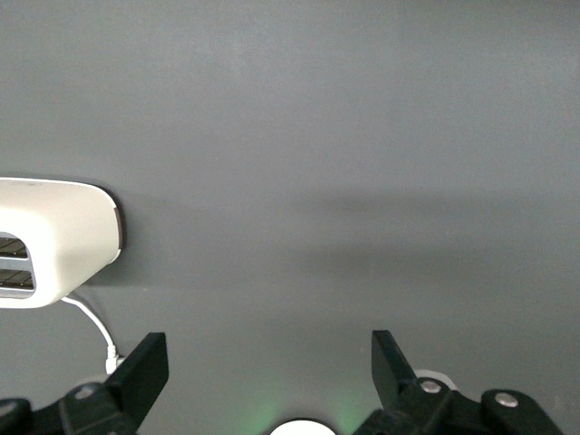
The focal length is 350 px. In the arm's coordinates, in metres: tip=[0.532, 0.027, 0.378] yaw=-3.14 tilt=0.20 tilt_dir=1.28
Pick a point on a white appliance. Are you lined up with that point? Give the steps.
White appliance: at (54, 239)
Spot straight below the gripper: (300, 191)
Error right in the image ≈ -0.279 m
Error up in the image ≈ -0.024 m
Image right, in the arm's axes = (cos(yaw), sin(yaw)) = (cos(-3.14), sin(-3.14)) = (-1.000, -0.002)
Image up, in the arm's axes = (-sin(yaw), cos(yaw)) = (0.002, -1.000)
Move = error right × image right + error up × image up = -0.279 × (-1.000, -0.002) + (-0.024) × (0.002, -1.000) = (0.279, 0.025) m
New position = tip + move = (0.532, 0.027) + (0.279, 0.025) = (0.811, 0.052) m
Distance to move = √(0.279² + 0.025²) = 0.280 m
Lined up (within 0.02 m)? 0.280 ≥ 0.02, so no
